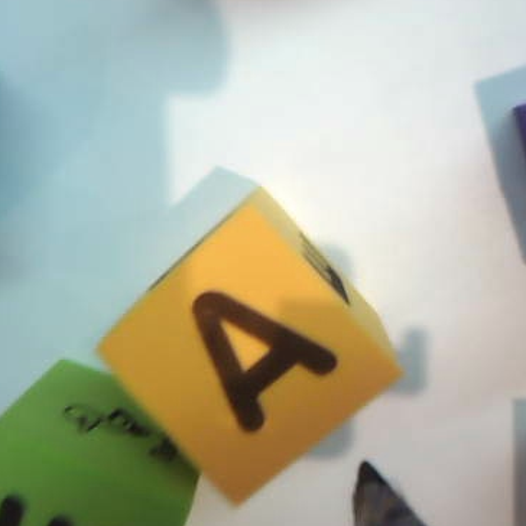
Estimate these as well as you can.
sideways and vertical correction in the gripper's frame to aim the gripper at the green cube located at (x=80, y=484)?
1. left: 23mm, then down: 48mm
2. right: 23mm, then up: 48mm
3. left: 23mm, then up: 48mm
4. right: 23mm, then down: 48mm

1. left: 23mm, then down: 48mm

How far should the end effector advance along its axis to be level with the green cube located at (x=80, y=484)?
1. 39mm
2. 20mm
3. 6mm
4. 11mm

1. 39mm

